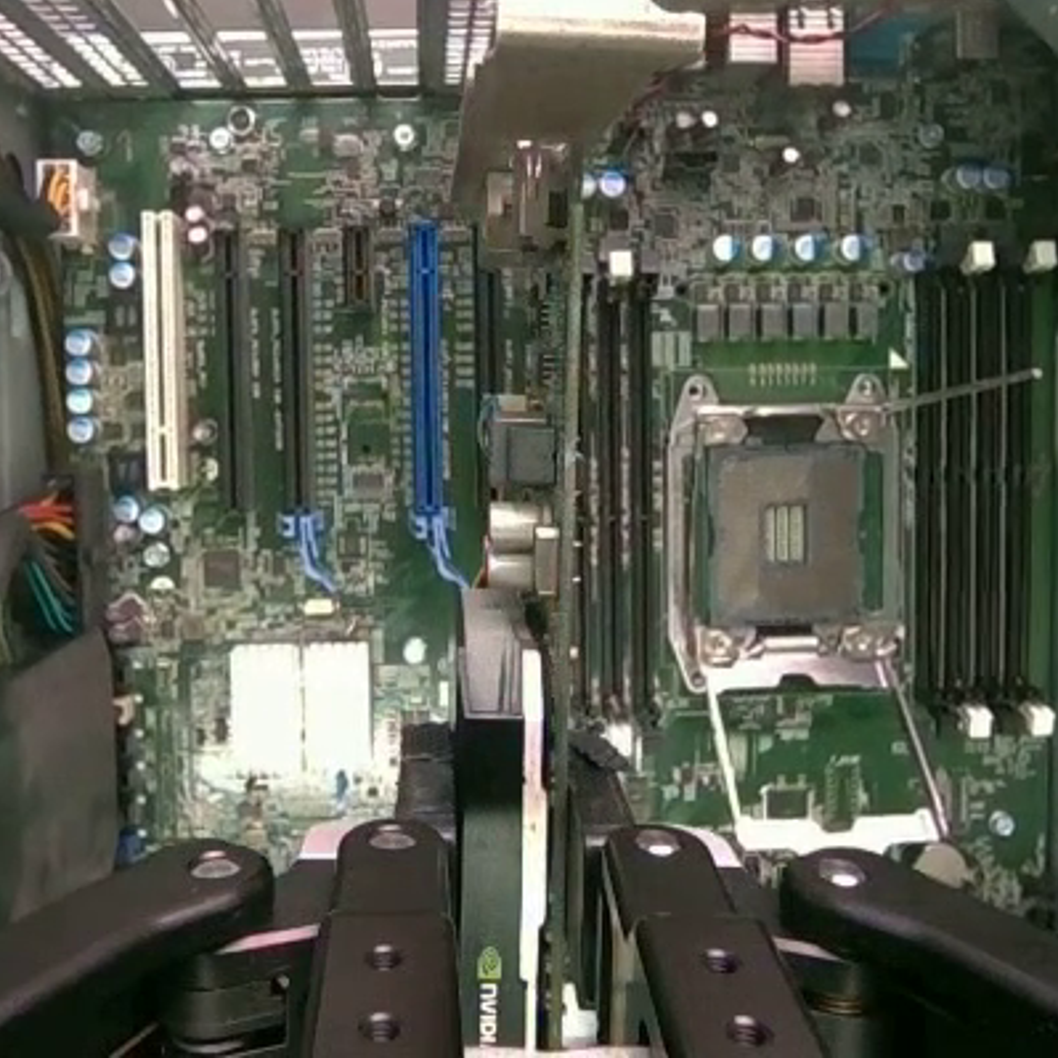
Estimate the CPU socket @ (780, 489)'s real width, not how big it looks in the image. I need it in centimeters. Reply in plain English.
The true width of the CPU socket @ (780, 489) is 7.7 centimeters.
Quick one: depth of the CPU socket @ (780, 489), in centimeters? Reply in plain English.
The CPU socket @ (780, 489) is at a depth of 33.8 centimeters.
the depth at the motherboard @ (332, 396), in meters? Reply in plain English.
The camera is separated from the motherboard @ (332, 396) by 0.334 meters.
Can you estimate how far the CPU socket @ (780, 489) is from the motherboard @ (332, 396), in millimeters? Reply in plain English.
The estimated distance from the CPU socket @ (780, 489) to the motherboard @ (332, 396) is 148 millimeters.
